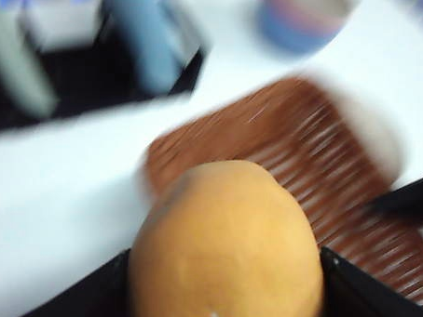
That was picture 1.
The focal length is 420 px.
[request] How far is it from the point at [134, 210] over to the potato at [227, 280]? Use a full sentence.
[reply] In the real scene, the point at [134, 210] and the potato at [227, 280] are separated by 39.7 cm, point to point.
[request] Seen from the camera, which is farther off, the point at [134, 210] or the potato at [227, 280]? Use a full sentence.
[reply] Of the point at [134, 210] and the potato at [227, 280], the camera is farther from the point at [134, 210].
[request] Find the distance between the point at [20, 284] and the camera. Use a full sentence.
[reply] From where the picture was taken, the point at [20, 284] is about 39.6 cm away.
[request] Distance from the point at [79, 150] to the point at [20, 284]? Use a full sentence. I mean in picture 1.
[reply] The point at [20, 284] and the point at [79, 150] are 17.0 cm apart.
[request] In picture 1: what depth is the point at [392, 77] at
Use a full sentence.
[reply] The point at [392, 77] is at a depth of 79.6 cm.
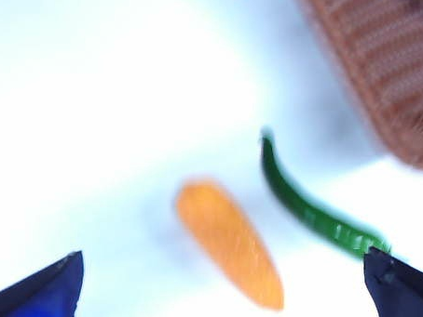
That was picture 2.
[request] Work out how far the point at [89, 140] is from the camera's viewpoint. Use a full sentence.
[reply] The camera sees the point at [89, 140] at a depth of 43.3 cm.
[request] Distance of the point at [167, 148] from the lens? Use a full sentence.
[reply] Seen from the camera, the point at [167, 148] lies at a depth of 42.7 cm.
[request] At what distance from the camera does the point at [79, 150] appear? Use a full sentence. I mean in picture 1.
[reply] The distance between the lens and the point at [79, 150] is 50.7 cm.
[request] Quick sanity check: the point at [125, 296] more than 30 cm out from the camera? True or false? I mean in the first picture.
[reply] false
